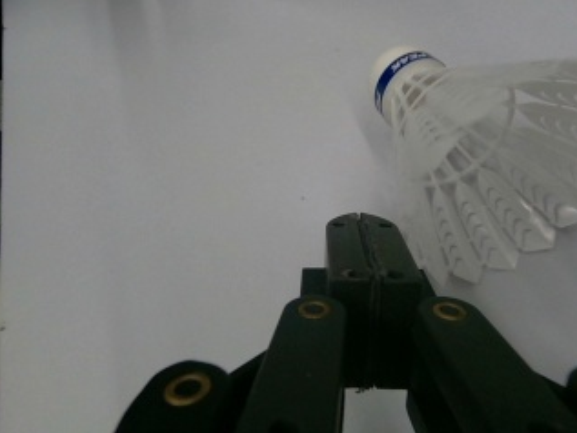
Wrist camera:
> Looking at this photo, is pixel (104, 140) or the shuttlecock at (499, 151) farther from where the picture was taken?
pixel (104, 140)
> How far from the camera would you say pixel (388, 35) is?
16.6 centimeters
> Is pixel (324, 162) or pixel (541, 306) the nearer one?
pixel (541, 306)
> Roughly how far is pixel (541, 306) from the shuttlecock at (499, 151) in the actual scene?
5.0 centimeters
> camera to pixel (443, 230) distance pls
12.5 centimeters
> please estimate depth for pixel (545, 51)
14.0 centimeters
> How far does the camera sit from pixel (315, 206)?
14.4 centimeters
